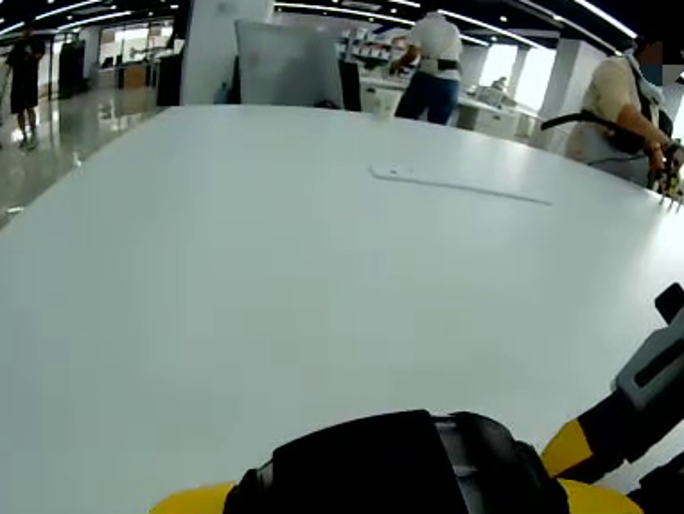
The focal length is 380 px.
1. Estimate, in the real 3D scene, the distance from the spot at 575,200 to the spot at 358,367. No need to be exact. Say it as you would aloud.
six hundred fifty-two millimetres
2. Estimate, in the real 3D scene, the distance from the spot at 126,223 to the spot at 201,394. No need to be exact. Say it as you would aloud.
two hundred thirty millimetres
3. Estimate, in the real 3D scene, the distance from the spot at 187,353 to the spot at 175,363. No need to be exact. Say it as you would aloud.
eleven millimetres
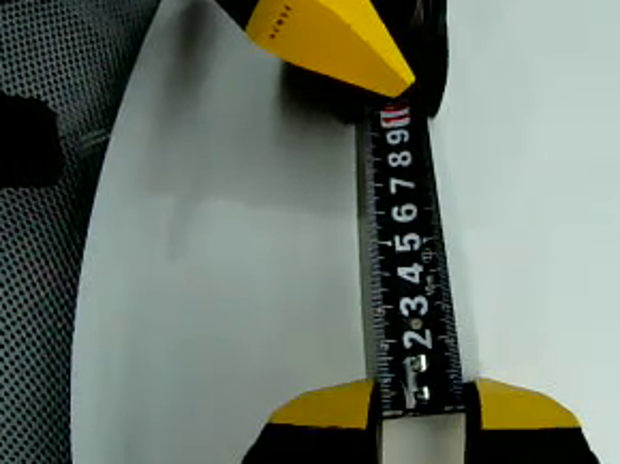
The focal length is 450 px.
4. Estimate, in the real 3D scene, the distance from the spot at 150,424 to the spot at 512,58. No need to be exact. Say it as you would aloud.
two hundred two millimetres
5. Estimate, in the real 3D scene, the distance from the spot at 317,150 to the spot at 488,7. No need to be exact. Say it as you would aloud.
one hundred three millimetres
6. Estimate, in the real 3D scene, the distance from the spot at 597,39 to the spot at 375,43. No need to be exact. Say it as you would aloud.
one hundred thirteen millimetres
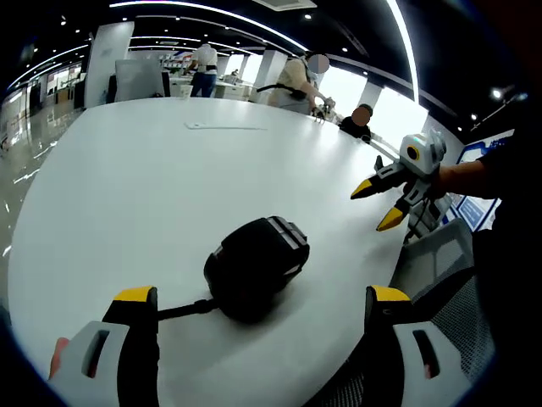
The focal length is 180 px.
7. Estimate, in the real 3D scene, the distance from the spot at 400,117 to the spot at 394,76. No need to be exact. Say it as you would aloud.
one thousand one hundred fifty-seven millimetres
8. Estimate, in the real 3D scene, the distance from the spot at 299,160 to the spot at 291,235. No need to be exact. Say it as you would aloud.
four hundred eight millimetres
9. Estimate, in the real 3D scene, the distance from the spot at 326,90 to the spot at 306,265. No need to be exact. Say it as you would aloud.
five thousand nine hundred twenty-two millimetres
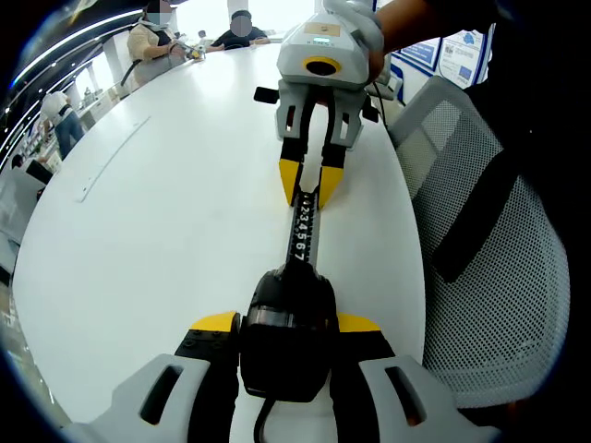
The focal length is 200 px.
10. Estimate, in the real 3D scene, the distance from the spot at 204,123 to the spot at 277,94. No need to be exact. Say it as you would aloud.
two hundred millimetres
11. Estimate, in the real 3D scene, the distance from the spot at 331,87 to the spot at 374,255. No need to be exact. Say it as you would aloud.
one hundred seventy-five millimetres
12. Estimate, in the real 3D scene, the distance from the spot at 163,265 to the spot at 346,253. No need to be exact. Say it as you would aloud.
one hundred ninety-five millimetres
